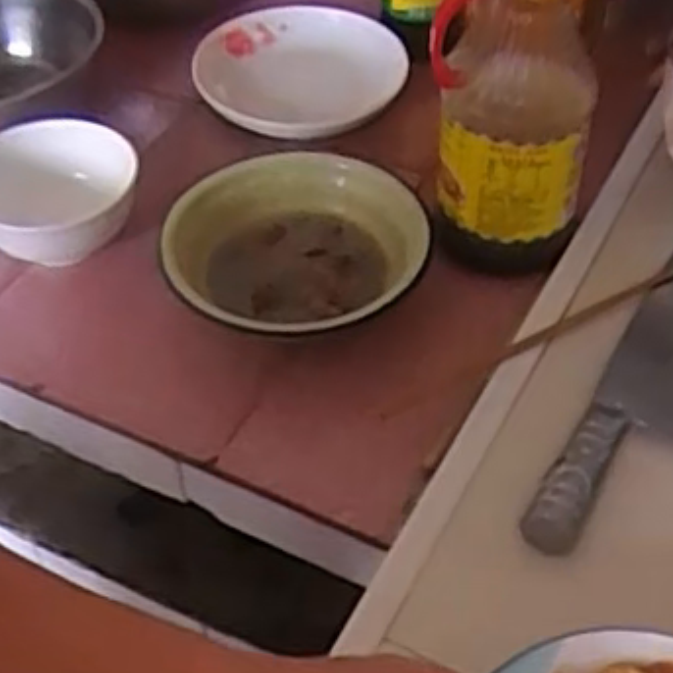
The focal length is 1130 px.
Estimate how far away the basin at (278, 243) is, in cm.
76.1
